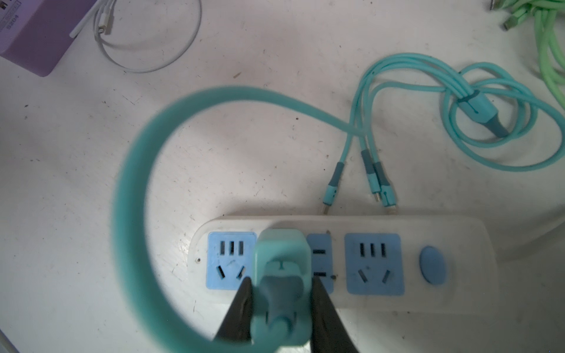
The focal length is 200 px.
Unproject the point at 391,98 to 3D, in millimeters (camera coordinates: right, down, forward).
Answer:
(91, -58, 165)

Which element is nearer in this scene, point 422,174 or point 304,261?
point 304,261

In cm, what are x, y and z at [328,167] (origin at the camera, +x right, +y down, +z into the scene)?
(3.9, -0.4, 16.3)

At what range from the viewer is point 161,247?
16.6cm

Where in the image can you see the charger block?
(33, 43)

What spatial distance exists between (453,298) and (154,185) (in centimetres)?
23.0

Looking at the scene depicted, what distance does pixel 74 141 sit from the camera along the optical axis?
187 mm

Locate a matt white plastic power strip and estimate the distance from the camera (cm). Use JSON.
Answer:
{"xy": [443, 229], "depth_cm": 12.4}

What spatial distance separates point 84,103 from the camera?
0.627 ft

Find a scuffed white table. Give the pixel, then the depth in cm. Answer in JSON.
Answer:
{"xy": [76, 183], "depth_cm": 18.1}

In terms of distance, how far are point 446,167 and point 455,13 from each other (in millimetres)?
127

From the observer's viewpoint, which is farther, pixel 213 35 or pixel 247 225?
pixel 213 35

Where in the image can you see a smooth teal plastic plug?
(281, 250)

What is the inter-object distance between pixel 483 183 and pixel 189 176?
0.23 meters

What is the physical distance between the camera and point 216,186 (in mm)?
169

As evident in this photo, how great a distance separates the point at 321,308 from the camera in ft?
0.22

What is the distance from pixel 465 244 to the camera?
12.2 centimetres

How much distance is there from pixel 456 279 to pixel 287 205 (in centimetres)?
11.5

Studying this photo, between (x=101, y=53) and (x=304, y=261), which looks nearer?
(x=304, y=261)

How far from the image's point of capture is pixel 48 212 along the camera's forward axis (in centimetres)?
18.0

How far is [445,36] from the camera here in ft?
0.55
